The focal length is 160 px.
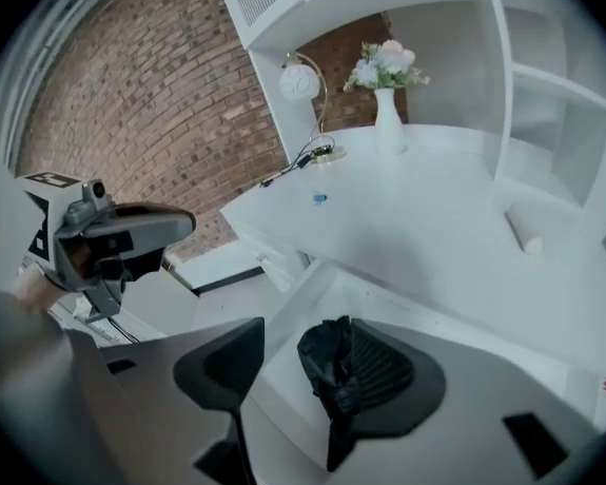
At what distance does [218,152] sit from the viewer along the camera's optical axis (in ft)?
2.526

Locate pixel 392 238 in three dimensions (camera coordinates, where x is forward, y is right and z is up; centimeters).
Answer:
(19.9, 12.2, 0.5)

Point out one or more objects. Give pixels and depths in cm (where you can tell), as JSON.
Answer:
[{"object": "bare drawer", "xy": [284, 400]}, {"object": "umbrella", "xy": [329, 368], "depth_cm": 15.9}]

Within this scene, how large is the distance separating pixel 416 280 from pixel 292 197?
1.069 ft

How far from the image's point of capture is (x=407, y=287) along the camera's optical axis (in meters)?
0.146

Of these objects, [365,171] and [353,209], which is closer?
[353,209]

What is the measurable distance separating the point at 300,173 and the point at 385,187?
311mm

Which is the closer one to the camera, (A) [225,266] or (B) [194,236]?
(B) [194,236]

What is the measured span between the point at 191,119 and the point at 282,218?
0.868 meters

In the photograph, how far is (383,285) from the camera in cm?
16.1

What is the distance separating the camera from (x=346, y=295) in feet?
0.983

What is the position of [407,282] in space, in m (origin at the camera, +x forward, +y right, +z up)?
(0.150, 0.113, -0.043)

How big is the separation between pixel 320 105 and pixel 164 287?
1642mm

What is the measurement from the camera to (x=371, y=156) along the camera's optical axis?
1.517 ft

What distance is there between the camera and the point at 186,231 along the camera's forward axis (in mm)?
143

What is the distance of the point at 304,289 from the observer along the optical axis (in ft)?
0.866

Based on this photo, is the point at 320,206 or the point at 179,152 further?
the point at 179,152

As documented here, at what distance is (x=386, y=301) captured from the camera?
26.1cm
